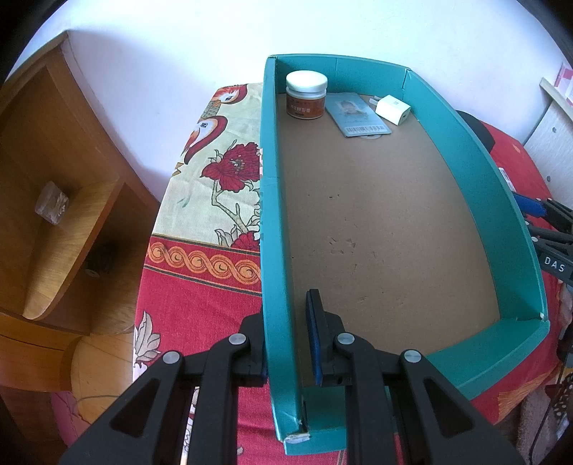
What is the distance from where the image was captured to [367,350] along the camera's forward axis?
0.071 metres

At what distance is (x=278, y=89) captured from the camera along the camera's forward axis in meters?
0.239

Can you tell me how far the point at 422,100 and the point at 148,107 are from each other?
0.468 m

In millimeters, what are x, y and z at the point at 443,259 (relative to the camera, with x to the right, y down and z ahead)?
(142, 10, 152)

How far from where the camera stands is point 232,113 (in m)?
0.251

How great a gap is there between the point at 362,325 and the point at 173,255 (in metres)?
0.155

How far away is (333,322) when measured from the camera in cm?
9.4

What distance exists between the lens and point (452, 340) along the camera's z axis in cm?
12.4

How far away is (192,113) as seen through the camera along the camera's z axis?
1.113ft

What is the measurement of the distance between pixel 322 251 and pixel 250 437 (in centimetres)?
14.4

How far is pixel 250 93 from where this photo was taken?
27.4 centimetres

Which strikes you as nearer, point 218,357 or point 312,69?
point 218,357

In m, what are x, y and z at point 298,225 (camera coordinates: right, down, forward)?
(0.015, -0.017, 0.167)

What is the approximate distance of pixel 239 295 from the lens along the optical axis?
159 millimetres

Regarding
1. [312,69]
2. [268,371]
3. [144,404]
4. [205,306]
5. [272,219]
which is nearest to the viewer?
[144,404]

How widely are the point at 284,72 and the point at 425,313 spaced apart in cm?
30.1

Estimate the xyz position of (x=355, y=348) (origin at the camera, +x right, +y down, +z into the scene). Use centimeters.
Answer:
(2.9, 3.7, 7.2)

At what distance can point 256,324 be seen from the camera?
0.304 ft

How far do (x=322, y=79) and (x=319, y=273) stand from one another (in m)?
0.199

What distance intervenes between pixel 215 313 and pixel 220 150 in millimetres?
171

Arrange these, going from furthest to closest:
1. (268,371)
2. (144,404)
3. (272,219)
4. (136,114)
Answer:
(136,114), (272,219), (268,371), (144,404)

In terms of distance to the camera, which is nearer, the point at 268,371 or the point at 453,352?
the point at 268,371

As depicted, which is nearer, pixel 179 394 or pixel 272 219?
pixel 179 394
